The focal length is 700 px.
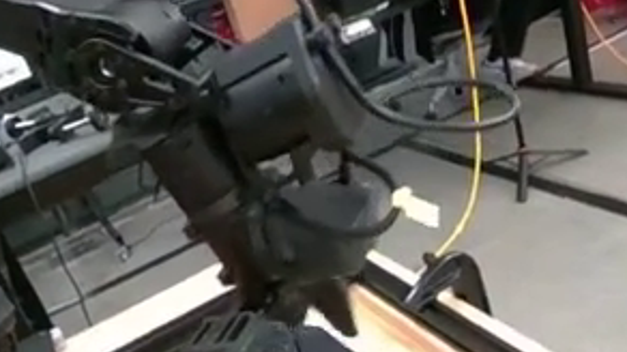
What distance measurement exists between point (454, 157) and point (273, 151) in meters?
2.71

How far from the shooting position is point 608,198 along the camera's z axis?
2383 millimetres

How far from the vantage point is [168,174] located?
1.355 ft

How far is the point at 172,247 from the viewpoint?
9.760 feet

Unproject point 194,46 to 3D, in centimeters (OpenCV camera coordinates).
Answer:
(-7.3, -7.8, 42.5)

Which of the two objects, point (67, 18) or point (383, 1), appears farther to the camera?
point (383, 1)

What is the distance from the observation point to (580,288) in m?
2.00

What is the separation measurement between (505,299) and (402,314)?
151.0cm

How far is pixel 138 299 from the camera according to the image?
8.595ft

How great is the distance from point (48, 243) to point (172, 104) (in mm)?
3284

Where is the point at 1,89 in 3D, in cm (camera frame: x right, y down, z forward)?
(-130.2, -36.4, 280.2)

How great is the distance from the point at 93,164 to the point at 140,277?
6.198 ft

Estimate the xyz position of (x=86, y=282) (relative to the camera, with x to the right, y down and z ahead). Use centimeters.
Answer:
(-98.2, 45.8, 289.8)

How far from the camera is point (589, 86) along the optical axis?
3256mm

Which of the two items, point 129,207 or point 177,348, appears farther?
point 129,207

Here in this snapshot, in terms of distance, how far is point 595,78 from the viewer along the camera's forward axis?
3323 mm

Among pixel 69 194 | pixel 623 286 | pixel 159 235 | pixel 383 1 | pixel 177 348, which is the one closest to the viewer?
pixel 177 348

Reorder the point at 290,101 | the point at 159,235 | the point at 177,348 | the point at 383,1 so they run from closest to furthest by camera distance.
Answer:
the point at 290,101 → the point at 177,348 → the point at 383,1 → the point at 159,235

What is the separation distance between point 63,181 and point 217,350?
65.1 centimetres

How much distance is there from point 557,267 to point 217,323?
1.87 meters

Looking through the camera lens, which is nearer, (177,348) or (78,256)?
(177,348)

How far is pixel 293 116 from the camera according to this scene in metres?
0.38

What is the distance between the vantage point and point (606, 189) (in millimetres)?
2449
